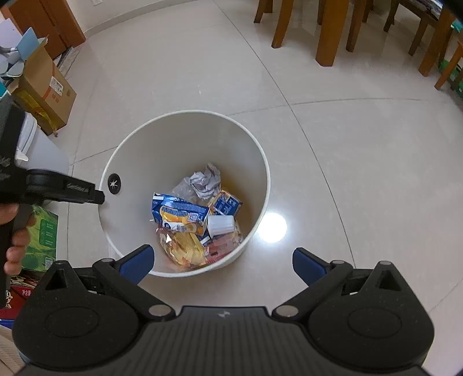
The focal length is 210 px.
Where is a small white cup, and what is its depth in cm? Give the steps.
Pixel: (221, 224)
Edges: (207, 227), (234, 219)
Size in the image = sqrt((234 - 207)**2 + (227 - 219)**2) = 28 px
Physical size ~ 5.0 cm
Depth = focal length * physical size / size in the image = 210 * 5.0 / 28 = 37.5 cm
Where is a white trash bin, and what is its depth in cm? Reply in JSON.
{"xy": [185, 139], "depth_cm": 33.0}
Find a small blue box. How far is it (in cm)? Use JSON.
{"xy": [226, 204], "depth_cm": 39.2}
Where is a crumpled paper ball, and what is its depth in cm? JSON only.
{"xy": [205, 181], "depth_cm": 40.0}
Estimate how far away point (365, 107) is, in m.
0.589
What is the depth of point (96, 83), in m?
0.767
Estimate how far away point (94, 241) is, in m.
0.487
